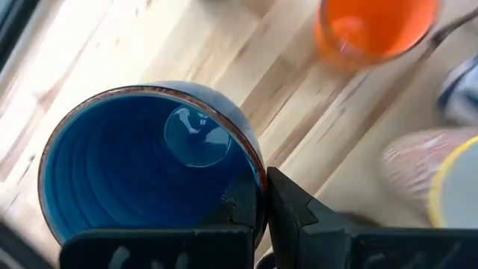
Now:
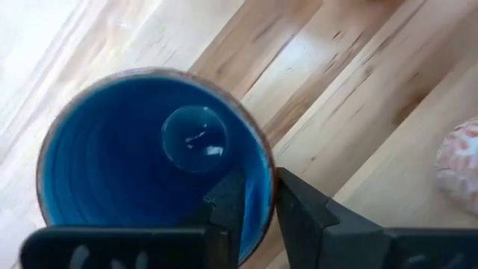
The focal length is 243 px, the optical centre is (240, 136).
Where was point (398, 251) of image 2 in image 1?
on the gripper
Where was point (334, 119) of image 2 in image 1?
[322, 142]
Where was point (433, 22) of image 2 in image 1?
[382, 79]
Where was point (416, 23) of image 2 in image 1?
[370, 81]
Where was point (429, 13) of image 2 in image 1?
[378, 74]
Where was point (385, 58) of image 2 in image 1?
[353, 103]
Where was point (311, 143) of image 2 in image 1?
[308, 157]
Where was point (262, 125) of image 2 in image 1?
[276, 147]
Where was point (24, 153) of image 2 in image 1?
hidden
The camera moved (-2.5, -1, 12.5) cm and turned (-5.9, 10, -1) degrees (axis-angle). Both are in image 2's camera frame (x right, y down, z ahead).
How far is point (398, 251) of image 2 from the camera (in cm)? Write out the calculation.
Same point in image 1: it moves with the camera, so can't triangulate
Depth ≈ 3.6 cm
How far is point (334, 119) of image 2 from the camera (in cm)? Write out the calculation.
Same point in image 1: (322, 142)
Lens distortion: small
Corrected for the turn = (322, 142) rotated by (5.9, -10, 1) degrees = (277, 118)
Disparity in x = 277 - 334 = -57 px
Pixels from centre = 277 - 240 = 37 px
Depth = (focal length × move right - pixels from centre × move ahead) / disparity = (243 × (-2.5) - 37 × 12.5) / (-57) = (-607.5 - 462.5) / (-57) = -1070 / (-57) = 18.8 cm
